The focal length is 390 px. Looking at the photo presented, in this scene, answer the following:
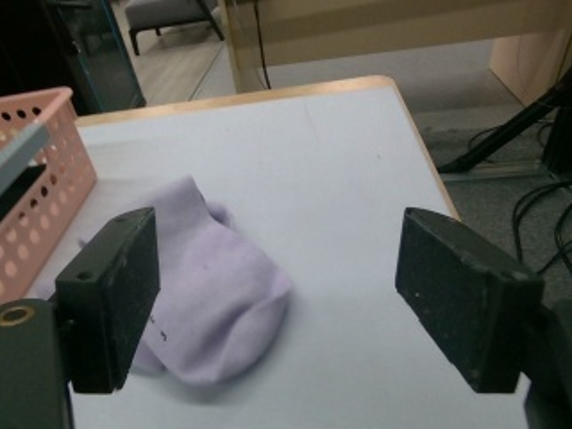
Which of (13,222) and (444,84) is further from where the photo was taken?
(444,84)

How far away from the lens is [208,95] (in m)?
2.294

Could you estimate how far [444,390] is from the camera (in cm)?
16.9

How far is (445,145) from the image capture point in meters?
1.553

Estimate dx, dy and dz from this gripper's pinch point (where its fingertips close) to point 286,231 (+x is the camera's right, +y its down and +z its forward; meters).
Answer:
(0.002, 0.005, 0.144)

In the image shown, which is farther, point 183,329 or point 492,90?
point 492,90

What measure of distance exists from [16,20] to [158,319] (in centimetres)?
151.1

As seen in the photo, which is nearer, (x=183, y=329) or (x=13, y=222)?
(x=183, y=329)

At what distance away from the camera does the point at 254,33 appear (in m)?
1.426

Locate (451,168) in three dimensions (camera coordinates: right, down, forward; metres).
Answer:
(0.555, -0.154, 1.373)

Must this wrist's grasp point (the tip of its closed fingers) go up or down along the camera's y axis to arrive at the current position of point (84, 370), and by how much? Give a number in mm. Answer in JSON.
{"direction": "down", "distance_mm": 23}

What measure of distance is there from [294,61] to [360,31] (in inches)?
10.11

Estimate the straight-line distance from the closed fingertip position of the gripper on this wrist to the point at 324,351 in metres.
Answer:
0.098

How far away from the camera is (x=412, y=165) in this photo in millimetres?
294

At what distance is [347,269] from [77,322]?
0.574 ft

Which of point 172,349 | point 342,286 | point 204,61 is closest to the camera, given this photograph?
point 172,349

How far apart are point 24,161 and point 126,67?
2042 millimetres

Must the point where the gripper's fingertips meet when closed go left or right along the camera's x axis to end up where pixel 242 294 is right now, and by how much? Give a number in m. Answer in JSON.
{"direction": "left", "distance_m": 0.020}

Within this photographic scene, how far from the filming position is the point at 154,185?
324mm

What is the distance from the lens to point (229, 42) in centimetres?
148.0

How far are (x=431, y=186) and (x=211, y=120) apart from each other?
0.765ft

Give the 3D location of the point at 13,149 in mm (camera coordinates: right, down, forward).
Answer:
(-166, -40, 221)

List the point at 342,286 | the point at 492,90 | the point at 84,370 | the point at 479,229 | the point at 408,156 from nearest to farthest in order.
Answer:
1. the point at 84,370
2. the point at 342,286
3. the point at 408,156
4. the point at 479,229
5. the point at 492,90

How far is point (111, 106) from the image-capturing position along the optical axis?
5.788 feet

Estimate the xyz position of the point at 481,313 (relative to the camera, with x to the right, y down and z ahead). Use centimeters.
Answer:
(3.5, 1.8, 7.3)

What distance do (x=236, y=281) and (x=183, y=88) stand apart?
250.0cm

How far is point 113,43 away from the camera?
6.067 feet
